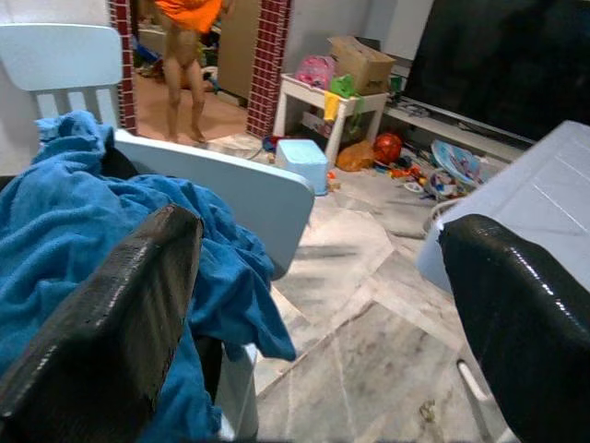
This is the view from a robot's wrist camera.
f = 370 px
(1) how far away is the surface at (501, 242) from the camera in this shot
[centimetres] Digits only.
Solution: 7.8
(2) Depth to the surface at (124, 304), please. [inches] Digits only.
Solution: 2.4
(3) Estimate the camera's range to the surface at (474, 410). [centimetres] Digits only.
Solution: 94.5
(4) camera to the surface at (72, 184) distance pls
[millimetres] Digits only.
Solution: 286
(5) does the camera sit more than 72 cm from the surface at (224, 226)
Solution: No
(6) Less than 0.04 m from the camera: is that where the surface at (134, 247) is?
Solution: No
